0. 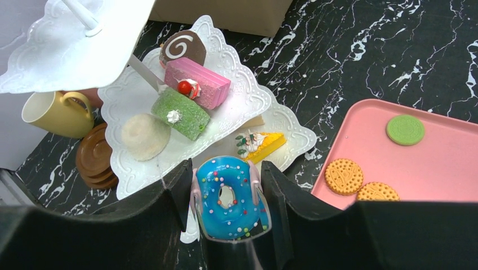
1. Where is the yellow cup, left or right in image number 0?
left
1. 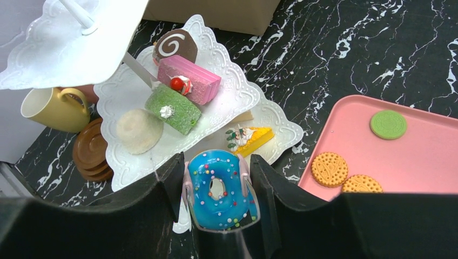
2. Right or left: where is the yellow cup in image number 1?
left
